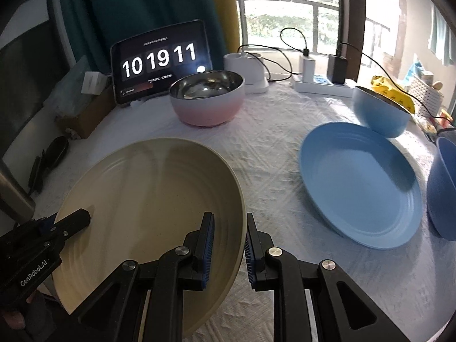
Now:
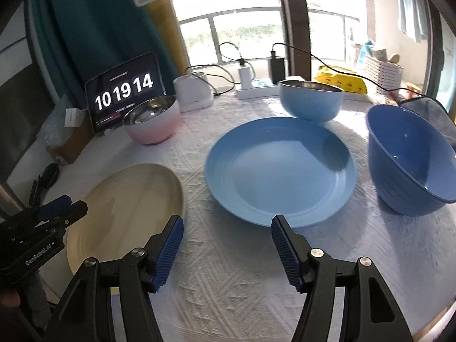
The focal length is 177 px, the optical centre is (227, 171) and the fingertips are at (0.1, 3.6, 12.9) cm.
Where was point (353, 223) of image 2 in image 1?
[413, 243]
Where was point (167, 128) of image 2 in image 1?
[229, 110]
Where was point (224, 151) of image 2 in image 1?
[308, 152]
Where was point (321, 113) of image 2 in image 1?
[390, 129]
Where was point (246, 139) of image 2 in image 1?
[326, 143]
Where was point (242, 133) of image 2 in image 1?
[323, 135]
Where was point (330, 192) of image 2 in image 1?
[401, 214]
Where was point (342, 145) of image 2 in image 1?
[409, 166]
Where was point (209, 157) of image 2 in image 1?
[295, 158]
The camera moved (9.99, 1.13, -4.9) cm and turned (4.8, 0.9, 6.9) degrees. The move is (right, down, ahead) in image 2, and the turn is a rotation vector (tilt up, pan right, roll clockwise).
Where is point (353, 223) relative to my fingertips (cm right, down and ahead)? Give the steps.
Same point in image 1: (413, 243)
Lens distortion: too large to triangulate
Depth by eye ≈ 15.4 cm
Right of the camera ≈ 14.0 cm
Down from the camera ≈ 5.8 cm
Offset = (right, down, depth) − fingertips = (14.0, 5.8, 15.4) − (0.1, 3.6, 12.9) = (13.9, 2.2, 2.5) cm
Would the fingertips close on that exact spot? no
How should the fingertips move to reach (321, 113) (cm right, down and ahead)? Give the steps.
Same point in image 1: (390, 129)
Lens distortion: too large to triangulate
Depth by eye ≈ 23.5 cm
Right of the camera ≈ 14.5 cm
Down from the camera ≈ -8.9 cm
Offset = (right, down, depth) − fingertips = (14.5, -8.9, 23.5) − (0.1, 3.6, 12.9) = (14.4, -12.5, 10.6) cm
Would the fingertips close on that exact spot? no
